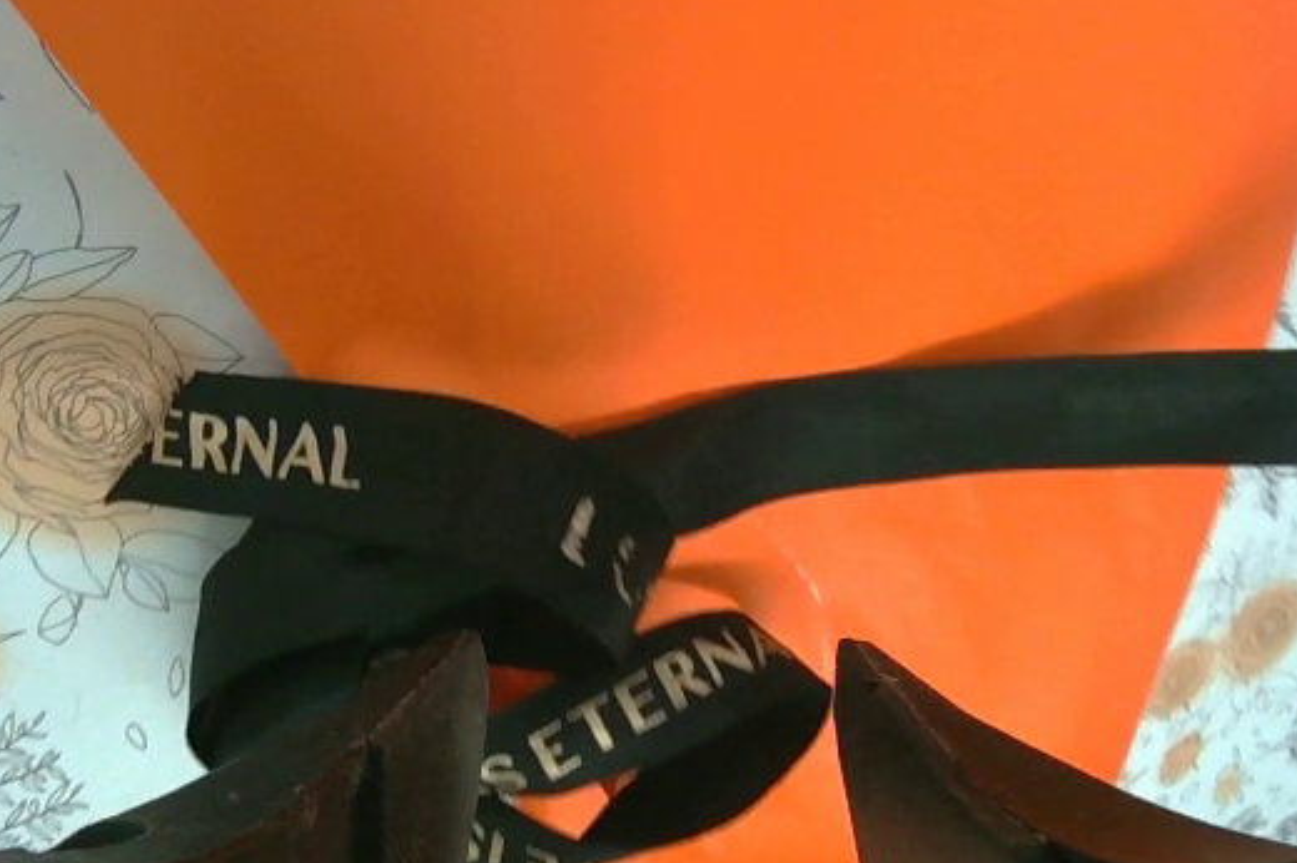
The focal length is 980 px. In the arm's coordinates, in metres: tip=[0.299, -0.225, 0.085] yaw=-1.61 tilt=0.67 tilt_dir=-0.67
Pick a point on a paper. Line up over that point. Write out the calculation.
Paper: pixel (734, 155)
Where the gripper would land: (628, 625)
Gap right in the picture ≈ 0.029 m
Gap up in the picture ≈ 0.072 m
Picture right, in the arm's axes = (cos(yaw), sin(yaw)) = (cos(-1.61), sin(-1.61)) = (-0.039, -0.999)
Picture up, in the arm's axes = (-sin(yaw), cos(yaw)) = (0.999, -0.039)
Move = gap right * picture right + gap up * picture up = 0.029 * (-0.039, -0.999) + 0.072 * (0.999, -0.039) = (0.071, -0.032) m
Target = tip + move = (0.299, -0.225) + (0.071, -0.032) = (0.370, -0.257) m
Length of the move = sqrt(0.071^2 + (-0.032)^2) = 0.078 m
Already lined up (within 0.02 m)? 0.078 >= 0.02, so no
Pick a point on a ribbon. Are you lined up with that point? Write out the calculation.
Ribbon: pixel (983, 412)
Where the gripper would land: (628, 625)
Gap right in the picture ≈ 0.084 m
Gap up in the picture ≈ 0.024 m
Picture right, in the arm's axes = (cos(yaw), sin(yaw)) = (cos(-1.61), sin(-1.61)) = (-0.039, -0.999)
Picture up, in the arm's axes = (-sin(yaw), cos(yaw)) = (0.999, -0.039)
Move = gap right * picture right + gap up * picture up = 0.084 * (-0.039, -0.999) + 0.024 * (0.999, -0.039) = (0.021, -0.085) m
Target = tip + move = (0.299, -0.225) + (0.021, -0.085) = (0.320, -0.310) m
Length of the move = sqrt(0.021^2 + (-0.085)^2) = 0.088 m
Lined up (within 0.02 m)? 0.088 >= 0.02, so no
